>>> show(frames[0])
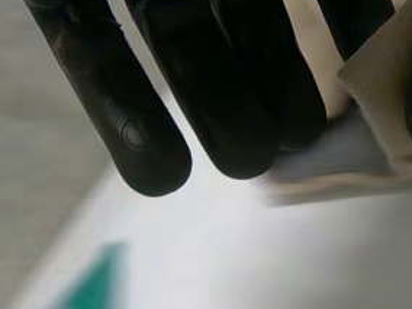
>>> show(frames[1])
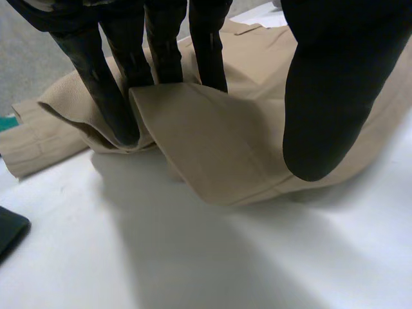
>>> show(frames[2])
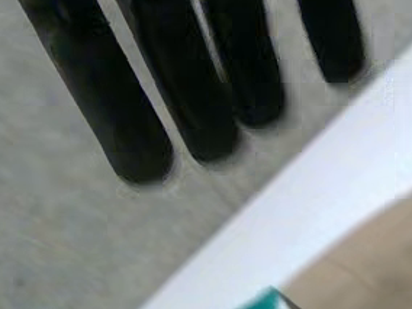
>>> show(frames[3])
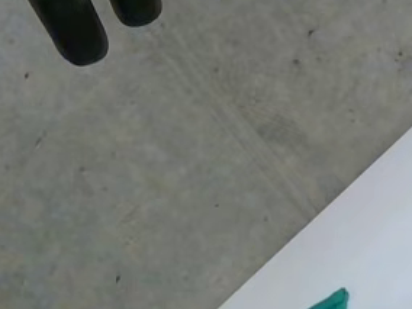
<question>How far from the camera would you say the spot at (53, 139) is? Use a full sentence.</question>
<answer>From where the picture was taken, the spot at (53, 139) is about 24.5 in away.</answer>
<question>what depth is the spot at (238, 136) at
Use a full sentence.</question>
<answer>The distance from the camera to the spot at (238, 136) is 25.6 in.</answer>
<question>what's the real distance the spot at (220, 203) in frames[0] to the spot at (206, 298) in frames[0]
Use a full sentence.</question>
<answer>The direct distance between the spot at (220, 203) in frames[0] and the spot at (206, 298) in frames[0] works out to 2.6 in.</answer>
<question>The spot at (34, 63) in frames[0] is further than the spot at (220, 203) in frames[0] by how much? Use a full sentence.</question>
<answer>Seen from the camera, the spot at (34, 63) in frames[0] lies further off than the spot at (220, 203) in frames[0] by about 12.4 in.</answer>
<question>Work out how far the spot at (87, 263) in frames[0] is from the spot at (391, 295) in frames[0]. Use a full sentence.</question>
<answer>A straight line from the spot at (87, 263) in frames[0] to the spot at (391, 295) in frames[0] would be 11.9 in long.</answer>
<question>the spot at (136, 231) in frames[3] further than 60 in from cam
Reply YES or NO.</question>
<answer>NO</answer>
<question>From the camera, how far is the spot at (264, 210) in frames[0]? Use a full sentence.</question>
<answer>The distance from the camera to the spot at (264, 210) in frames[0] is 10.2 in.</answer>
